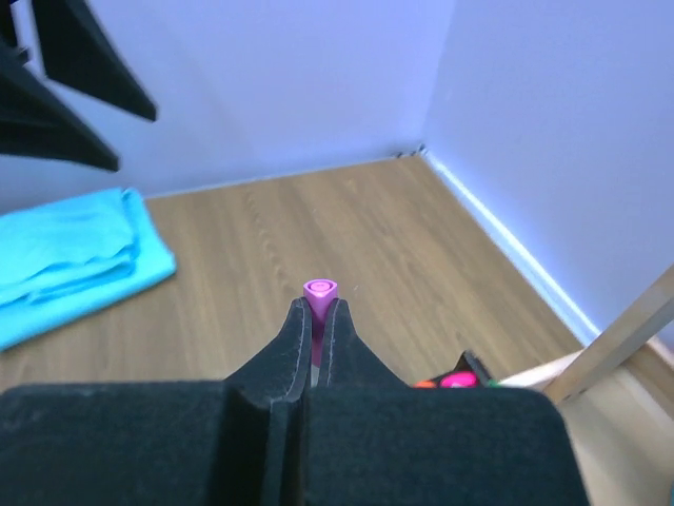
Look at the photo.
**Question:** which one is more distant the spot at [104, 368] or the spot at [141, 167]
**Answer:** The spot at [141, 167]

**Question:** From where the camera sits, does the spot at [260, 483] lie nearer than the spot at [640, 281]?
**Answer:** Yes

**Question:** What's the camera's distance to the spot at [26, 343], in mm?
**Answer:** Approx. 438 millimeters

